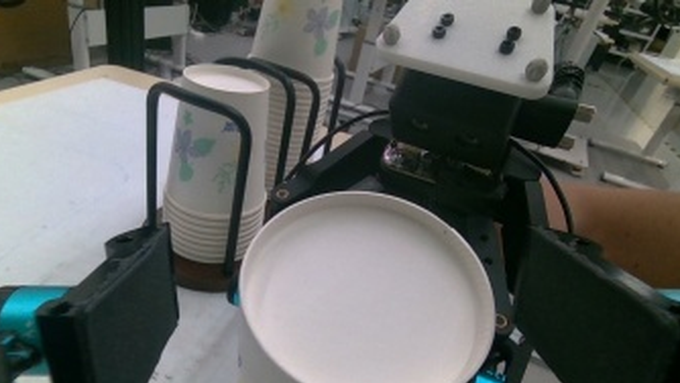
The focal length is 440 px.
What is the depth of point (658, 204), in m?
0.266
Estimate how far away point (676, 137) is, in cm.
304.3
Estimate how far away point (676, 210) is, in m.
0.264
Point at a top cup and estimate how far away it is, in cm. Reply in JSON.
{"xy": [298, 25], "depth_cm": 31.6}
